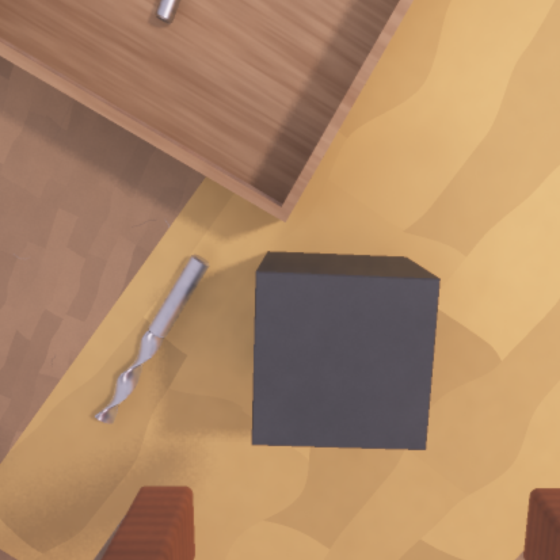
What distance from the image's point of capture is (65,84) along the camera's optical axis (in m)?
0.178

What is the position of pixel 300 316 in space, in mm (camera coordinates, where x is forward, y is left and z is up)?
(164, -6, -11)

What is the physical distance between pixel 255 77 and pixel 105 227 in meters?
0.084

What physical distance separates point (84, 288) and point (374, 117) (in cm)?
13.5

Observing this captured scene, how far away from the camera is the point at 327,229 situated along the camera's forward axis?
0.707ft

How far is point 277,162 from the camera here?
20.9 centimetres

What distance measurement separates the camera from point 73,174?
217 mm

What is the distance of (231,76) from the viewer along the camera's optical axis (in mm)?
205

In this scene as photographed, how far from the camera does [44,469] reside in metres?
0.238

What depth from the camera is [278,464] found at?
23.3 centimetres

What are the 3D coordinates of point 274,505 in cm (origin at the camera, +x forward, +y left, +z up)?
(23.6, 0.2, -10.0)

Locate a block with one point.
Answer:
(343, 351)

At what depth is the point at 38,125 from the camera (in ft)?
0.703

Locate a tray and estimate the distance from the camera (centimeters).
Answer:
(231, 29), 20.2 centimeters
